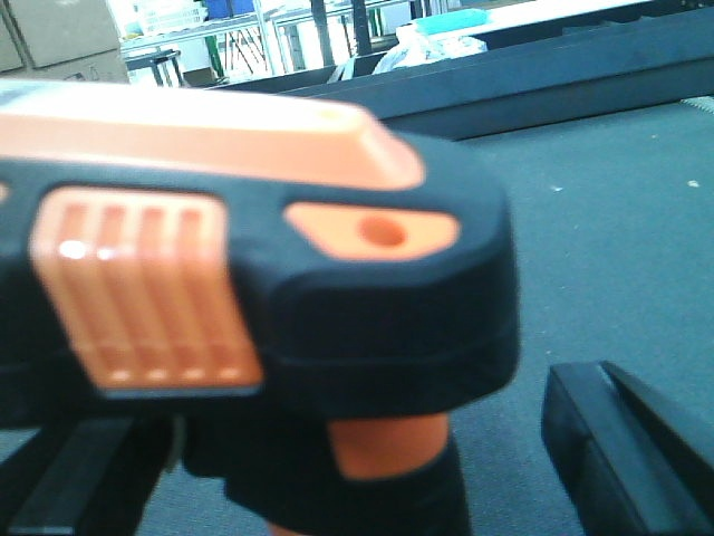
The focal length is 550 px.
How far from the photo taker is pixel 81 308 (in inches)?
2.34

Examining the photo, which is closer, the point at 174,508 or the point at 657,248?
the point at 174,508

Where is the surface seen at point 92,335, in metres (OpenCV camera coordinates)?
(-0.029, 0.009, 0.061)

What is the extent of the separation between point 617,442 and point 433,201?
0.051 metres

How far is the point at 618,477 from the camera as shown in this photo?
0.080m

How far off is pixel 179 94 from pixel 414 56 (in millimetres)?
1370

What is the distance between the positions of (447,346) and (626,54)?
2.114 feet

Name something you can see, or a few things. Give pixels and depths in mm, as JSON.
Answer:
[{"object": "scanner gun", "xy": [280, 280], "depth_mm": 57}]

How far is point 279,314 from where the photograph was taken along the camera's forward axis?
0.191 feet

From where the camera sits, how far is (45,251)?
5.7 cm

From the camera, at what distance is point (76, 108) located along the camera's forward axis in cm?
7.0

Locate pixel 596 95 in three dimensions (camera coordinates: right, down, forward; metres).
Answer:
(0.268, -0.176, 0.619)

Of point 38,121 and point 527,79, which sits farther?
point 527,79

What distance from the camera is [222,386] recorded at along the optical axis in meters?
0.065

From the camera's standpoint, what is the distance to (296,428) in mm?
83

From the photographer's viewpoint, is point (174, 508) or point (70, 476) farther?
point (174, 508)

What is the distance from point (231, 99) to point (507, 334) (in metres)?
0.049

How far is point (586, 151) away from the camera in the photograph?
0.541m
